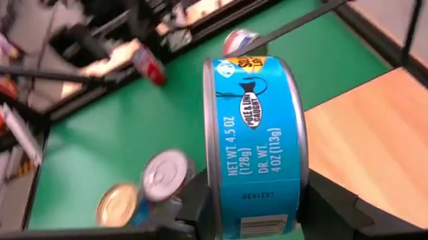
The teal tin at <253, 144> width (centimeters)?
Around 3.5 cm across.

How far into the scene is the teal tin at <253, 144>, counting from the camera (centimeters)?
Roughly 8.7 cm from the viewpoint.

How long is the teal tin at <253, 144> physically (centimeters)?
Roughly 7.4 cm.

